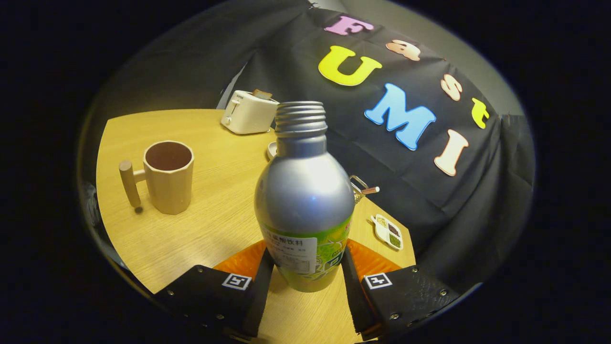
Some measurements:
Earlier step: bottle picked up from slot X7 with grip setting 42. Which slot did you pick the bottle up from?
I picked the bottle up from slot X7.
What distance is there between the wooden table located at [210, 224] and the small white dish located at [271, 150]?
Roughly 362 mm in a straight line.
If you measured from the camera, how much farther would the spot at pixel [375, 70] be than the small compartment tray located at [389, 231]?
Approximately 107 mm.
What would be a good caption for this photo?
A robot gripper holds a silver bottle over a wooden table, with colorful letters on a black cloth behind it.
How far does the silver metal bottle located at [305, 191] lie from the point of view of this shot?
About 74 mm from the camera.
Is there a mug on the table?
Yes, there is a mug on the table.
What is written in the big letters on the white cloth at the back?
The cloth is black; the letters read "Fast UMI".
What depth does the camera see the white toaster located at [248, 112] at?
500 mm from the camera.
